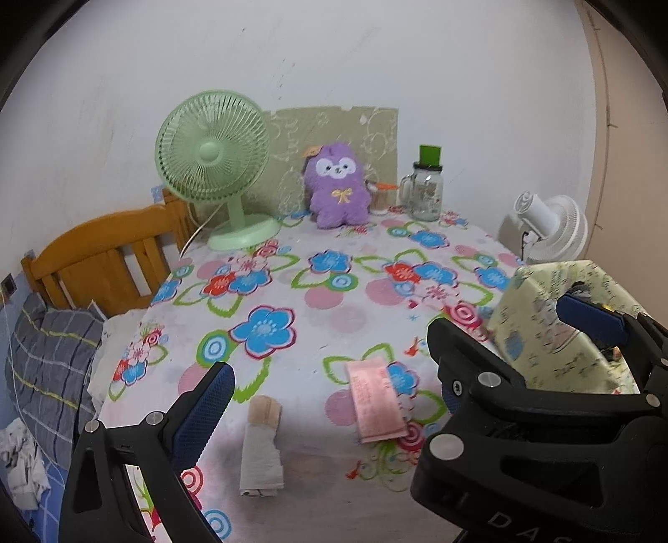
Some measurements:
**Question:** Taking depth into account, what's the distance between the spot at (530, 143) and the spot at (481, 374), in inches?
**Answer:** 40.3 inches

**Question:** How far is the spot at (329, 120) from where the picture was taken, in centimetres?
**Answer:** 54.0 centimetres.

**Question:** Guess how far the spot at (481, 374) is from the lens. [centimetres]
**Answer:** Maybe 6.4 centimetres.

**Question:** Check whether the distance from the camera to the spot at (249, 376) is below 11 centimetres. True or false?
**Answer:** false

